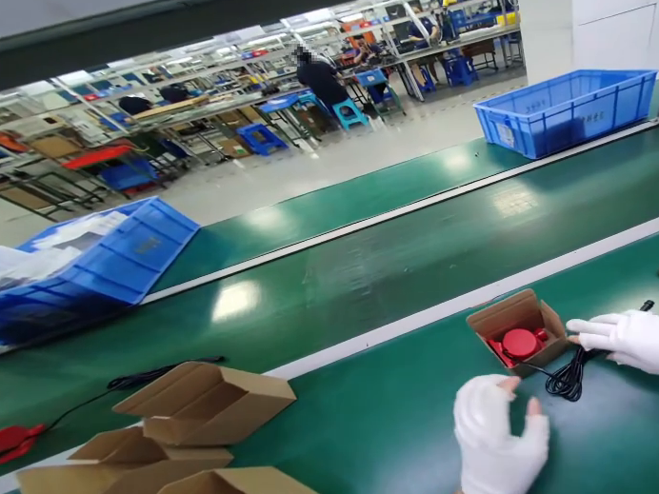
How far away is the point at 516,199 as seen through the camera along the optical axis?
659 mm

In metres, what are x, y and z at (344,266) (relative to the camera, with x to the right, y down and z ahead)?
(0.035, 0.062, 0.787)

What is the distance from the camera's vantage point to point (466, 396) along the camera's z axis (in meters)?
0.276

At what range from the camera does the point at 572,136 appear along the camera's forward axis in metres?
0.680

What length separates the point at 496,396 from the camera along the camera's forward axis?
0.819ft

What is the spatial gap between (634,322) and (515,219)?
1.414 ft

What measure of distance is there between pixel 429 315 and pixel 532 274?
0.690 feet

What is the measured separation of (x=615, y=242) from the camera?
1.267ft

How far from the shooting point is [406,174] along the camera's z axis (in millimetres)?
1236

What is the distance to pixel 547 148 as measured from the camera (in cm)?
69.6

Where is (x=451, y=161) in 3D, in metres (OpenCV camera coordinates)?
(0.431, -0.451, 1.113)

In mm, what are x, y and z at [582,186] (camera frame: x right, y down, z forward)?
(612, -216, 596)

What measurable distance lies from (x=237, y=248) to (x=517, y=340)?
0.991 meters

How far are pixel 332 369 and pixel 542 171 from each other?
809 millimetres

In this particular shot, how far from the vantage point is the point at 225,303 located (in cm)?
93.6

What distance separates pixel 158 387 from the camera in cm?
51.4

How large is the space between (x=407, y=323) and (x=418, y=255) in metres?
0.214
